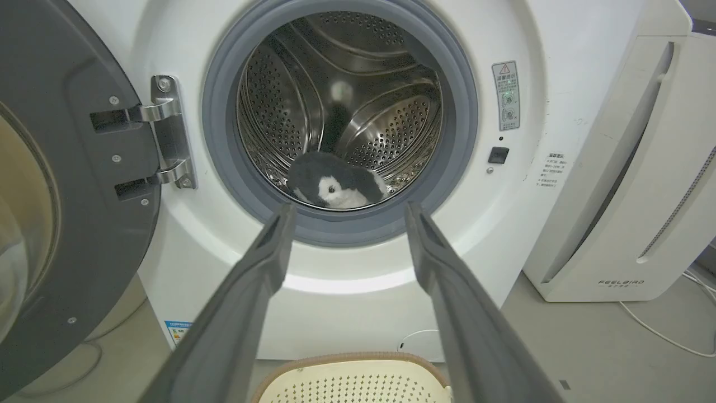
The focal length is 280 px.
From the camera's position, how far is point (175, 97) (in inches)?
12.14

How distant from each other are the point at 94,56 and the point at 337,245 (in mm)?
347

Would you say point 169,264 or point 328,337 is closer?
point 169,264

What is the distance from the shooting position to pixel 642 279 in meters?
0.71

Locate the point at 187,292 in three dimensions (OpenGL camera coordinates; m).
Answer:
(-0.271, -0.158, -0.436)

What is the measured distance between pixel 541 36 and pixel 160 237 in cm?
53.1

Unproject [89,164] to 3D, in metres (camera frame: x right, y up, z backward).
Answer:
(-0.255, 0.029, -0.254)

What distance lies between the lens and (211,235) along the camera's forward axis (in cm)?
40.4

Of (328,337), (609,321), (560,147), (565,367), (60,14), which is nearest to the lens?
(60,14)

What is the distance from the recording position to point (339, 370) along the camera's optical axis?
44.1cm

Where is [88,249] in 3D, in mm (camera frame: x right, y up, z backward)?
(-280, -58, -277)

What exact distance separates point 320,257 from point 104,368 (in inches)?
20.32

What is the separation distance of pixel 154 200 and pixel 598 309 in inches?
42.61

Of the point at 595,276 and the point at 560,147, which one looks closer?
the point at 560,147

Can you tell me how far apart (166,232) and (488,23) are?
47.8cm

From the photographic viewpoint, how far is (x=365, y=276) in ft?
1.49

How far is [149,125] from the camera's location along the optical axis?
0.30 metres

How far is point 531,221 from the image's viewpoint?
0.39 m

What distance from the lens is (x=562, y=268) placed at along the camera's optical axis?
70.5 cm

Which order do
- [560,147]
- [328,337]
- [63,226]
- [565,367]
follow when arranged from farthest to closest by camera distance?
[565,367]
[328,337]
[560,147]
[63,226]

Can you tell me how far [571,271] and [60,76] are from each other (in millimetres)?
973

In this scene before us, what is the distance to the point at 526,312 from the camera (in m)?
0.73
